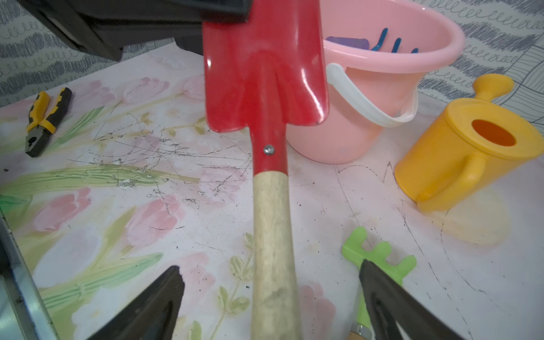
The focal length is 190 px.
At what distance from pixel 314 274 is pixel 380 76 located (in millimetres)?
214

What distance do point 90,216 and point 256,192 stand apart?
0.983 ft

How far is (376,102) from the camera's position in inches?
8.27

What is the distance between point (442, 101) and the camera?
48.2 cm

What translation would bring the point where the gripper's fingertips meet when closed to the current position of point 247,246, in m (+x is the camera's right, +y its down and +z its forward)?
(-0.028, 0.046, 0.150)

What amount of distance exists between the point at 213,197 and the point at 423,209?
0.293 meters

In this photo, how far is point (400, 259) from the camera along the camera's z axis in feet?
0.800

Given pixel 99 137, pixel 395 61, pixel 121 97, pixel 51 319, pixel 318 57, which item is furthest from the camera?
pixel 121 97

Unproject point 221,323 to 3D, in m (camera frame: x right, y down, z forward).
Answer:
(-0.050, 0.154, 0.199)

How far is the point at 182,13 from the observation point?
94mm

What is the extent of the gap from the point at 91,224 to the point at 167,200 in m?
0.096

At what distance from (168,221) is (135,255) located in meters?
0.049

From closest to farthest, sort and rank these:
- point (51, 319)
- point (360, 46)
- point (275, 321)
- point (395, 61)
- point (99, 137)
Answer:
point (275, 321)
point (395, 61)
point (51, 319)
point (360, 46)
point (99, 137)

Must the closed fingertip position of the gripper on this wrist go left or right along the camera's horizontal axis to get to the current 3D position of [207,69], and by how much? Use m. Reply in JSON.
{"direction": "left", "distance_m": 0.036}

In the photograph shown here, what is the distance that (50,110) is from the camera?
366 millimetres

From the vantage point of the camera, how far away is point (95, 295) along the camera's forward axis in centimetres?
20.8

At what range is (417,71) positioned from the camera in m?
0.171

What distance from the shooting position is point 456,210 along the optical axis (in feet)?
0.944

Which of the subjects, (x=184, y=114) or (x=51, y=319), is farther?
(x=184, y=114)

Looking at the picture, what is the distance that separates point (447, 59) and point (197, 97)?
0.411 m

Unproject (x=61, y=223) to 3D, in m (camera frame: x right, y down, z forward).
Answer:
(-0.274, 0.071, 0.251)

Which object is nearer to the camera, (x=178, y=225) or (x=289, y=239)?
(x=289, y=239)

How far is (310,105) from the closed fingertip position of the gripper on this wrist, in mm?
85

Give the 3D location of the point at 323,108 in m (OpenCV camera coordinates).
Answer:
(0.030, -0.029, 0.105)

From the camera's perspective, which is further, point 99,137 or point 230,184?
point 99,137

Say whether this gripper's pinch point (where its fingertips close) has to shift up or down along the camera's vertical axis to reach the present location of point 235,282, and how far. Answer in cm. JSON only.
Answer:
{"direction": "down", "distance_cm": 7.5}

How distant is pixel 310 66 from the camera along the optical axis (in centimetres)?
10.3
